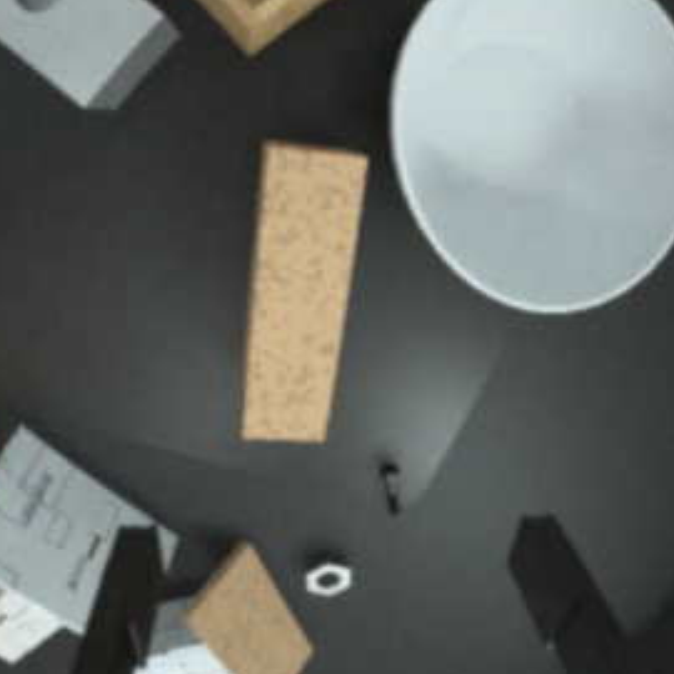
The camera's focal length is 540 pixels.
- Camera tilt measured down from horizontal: 65 deg
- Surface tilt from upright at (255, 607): 39 deg
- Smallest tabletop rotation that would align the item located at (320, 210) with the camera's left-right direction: 82 deg
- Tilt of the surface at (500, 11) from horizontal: 52 deg
